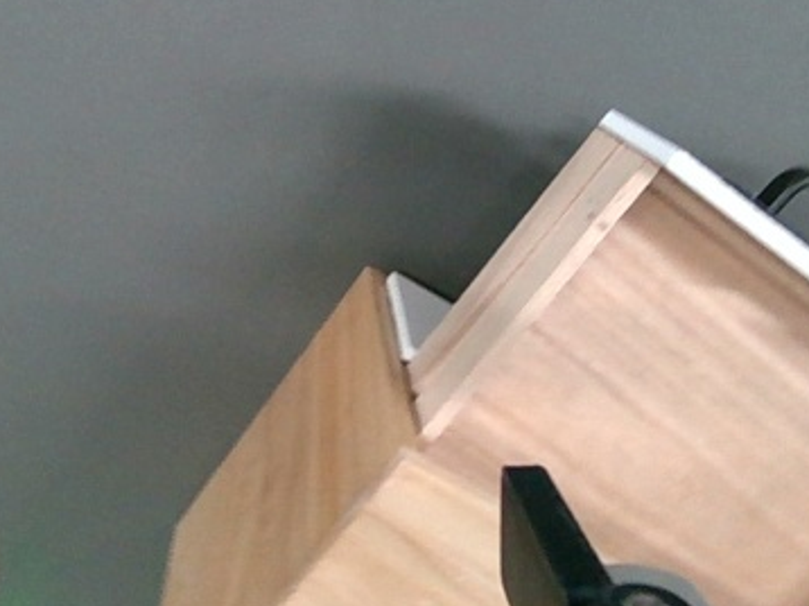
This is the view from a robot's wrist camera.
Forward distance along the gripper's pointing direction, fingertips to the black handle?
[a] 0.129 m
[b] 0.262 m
[b] 0.262 m
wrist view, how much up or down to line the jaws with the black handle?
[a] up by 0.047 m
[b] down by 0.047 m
[a] up by 0.047 m
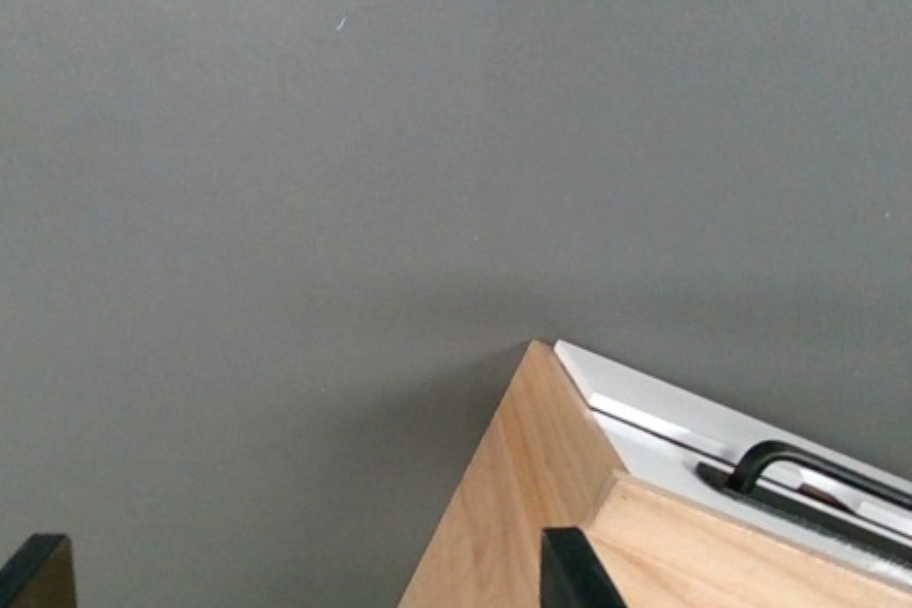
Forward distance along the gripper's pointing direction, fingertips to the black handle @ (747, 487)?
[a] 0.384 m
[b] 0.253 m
[b] 0.253 m
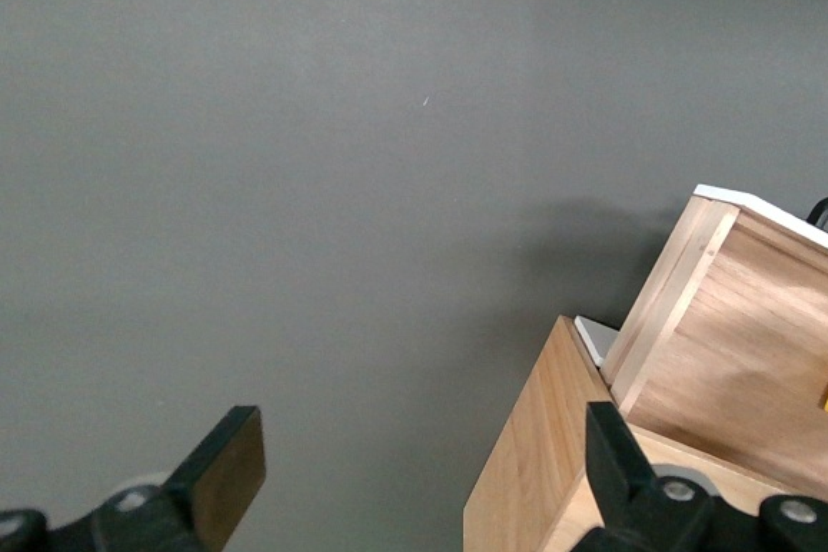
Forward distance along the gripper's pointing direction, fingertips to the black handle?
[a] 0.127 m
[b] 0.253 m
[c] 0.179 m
[b] 0.253 m
